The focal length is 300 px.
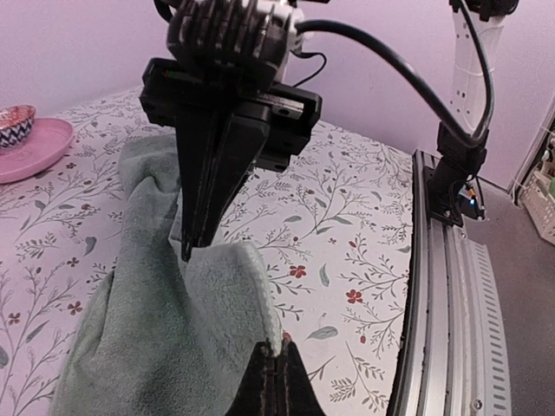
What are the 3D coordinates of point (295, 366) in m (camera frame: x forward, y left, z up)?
(0.075, -0.006, -0.046)

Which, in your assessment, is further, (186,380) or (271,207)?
(271,207)

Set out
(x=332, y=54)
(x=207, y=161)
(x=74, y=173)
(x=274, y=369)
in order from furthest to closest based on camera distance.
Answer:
(x=332, y=54) > (x=74, y=173) > (x=207, y=161) > (x=274, y=369)

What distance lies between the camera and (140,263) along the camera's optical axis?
0.724 feet

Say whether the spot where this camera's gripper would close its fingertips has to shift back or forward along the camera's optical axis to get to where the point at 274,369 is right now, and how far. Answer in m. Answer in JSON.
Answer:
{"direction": "back", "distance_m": 0.019}

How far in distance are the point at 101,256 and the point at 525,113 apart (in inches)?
33.40

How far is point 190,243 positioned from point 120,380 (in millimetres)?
117

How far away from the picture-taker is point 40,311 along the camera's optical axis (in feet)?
0.616

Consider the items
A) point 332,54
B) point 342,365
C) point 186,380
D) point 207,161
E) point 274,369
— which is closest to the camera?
point 274,369

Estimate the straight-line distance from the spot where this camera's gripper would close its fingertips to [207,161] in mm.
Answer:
93

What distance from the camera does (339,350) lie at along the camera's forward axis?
0.227 metres

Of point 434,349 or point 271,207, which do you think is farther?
point 271,207

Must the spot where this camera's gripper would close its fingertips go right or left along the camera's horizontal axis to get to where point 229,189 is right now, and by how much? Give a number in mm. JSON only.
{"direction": "left", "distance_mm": 23}

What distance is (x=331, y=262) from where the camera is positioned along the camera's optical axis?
313mm

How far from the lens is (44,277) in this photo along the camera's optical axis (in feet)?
0.704

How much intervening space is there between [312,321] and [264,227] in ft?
0.423

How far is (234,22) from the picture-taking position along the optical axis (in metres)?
0.067

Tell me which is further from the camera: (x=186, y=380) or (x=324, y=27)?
(x=186, y=380)

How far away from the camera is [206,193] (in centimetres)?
14.3

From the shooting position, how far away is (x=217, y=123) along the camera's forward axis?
14.2 centimetres

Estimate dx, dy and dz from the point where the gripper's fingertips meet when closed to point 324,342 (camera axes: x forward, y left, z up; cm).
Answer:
(13.8, -4.2, -6.7)

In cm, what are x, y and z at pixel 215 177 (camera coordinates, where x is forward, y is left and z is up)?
(14.2, 2.9, 1.3)

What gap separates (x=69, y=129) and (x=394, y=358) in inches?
21.39

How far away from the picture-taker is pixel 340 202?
41.3 cm

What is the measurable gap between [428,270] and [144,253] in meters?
0.318

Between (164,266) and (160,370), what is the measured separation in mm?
89

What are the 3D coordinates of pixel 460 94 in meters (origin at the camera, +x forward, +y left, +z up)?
(0.355, -0.271, 0.160)
